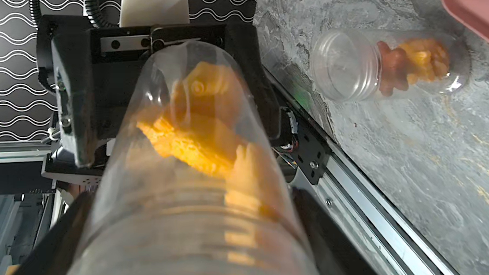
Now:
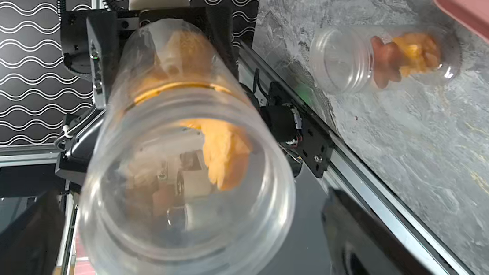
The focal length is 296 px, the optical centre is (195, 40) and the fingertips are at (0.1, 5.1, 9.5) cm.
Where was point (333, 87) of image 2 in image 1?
[337, 94]
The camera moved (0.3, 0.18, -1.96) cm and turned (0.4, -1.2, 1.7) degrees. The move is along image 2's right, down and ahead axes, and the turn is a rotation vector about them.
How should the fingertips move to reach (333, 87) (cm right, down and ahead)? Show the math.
Same point in image 1: (337, 94)
Lens distortion: small
Corrected for the turn = (337, 94) rotated by (-0.4, 1.2, -1.7) degrees = (346, 92)
Disparity in x = 346 − 333 = 13 px
Pixels from centre = 346 − 195 = 151 px
Depth = (focal length × move right − pixels from centre × move ahead) / disparity = (296 × 0.3 − 151 × (-1.96)) / 13 = (88.8 − (-295.96)) / 13 = 384.76 / 13 = 29.6 cm
Right of the camera ≈ 13.9 cm
Down from the camera ≈ 4.4 cm
From the fingertips = (right, down, depth) − fingertips = (13.9, 4.4, 29.6) − (0.1, 5.1, 9.5) = (13.8, -0.7, 20.1) cm
Is that point where the fingertips would close? no
